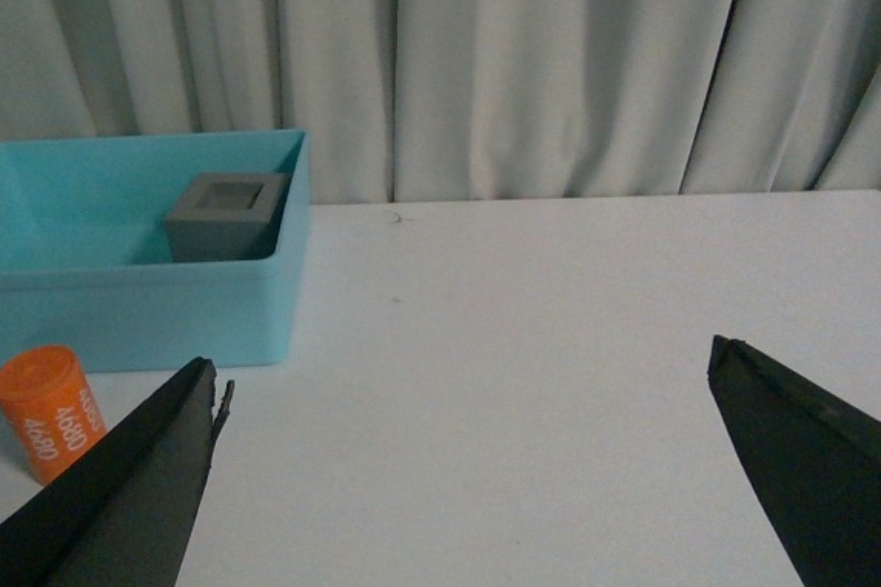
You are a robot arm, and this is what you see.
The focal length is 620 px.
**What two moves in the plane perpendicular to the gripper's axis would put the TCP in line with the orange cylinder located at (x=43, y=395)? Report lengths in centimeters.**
20.6 cm left, 18.9 cm down

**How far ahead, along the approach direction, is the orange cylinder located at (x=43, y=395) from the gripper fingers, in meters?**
~0.176 m

